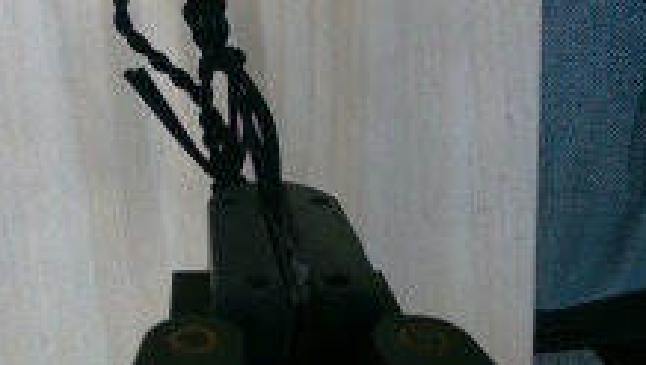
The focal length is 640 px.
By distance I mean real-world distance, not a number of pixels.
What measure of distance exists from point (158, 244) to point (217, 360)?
86mm

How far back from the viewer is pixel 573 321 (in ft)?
1.096

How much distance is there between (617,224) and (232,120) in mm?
164

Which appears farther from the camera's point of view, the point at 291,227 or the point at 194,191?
the point at 194,191

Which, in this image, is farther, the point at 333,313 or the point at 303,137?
the point at 303,137

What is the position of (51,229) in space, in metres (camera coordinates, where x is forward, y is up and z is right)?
(0.142, -0.011, -0.063)

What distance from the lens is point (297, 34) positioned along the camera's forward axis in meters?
0.146

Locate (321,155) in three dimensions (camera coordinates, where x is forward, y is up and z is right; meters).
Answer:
(0.153, 0.006, -0.001)

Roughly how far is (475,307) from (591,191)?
78mm

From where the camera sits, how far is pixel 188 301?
9.1cm

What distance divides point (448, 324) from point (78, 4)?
10.4 cm

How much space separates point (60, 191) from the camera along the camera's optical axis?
0.462ft

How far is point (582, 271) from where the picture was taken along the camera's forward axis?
250mm

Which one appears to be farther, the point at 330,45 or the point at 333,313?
the point at 330,45

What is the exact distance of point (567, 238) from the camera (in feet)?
0.774

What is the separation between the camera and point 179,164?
0.146 meters

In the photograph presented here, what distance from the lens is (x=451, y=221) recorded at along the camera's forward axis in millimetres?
164

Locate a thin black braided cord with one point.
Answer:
(200, 43)
